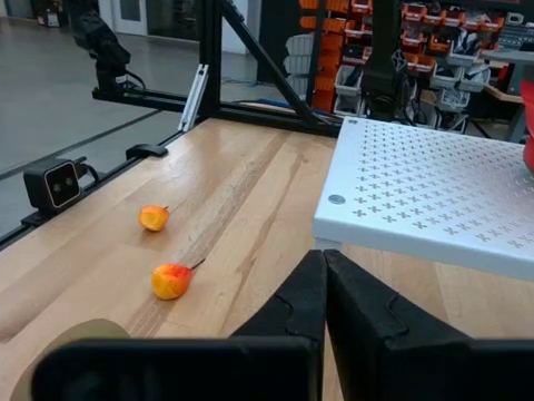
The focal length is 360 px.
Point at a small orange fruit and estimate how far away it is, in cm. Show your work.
Pixel: (171, 274)
Edges: (151, 281), (189, 281)
Size in pixels = 189 - 151 = 38 px
Real size ≈ 3.1 cm
Depth = focal length * real size / size in pixels = 360 * 3.1 / 38 = 29.4 cm
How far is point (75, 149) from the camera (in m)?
2.608
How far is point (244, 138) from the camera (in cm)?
69.7
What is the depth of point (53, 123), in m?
2.962
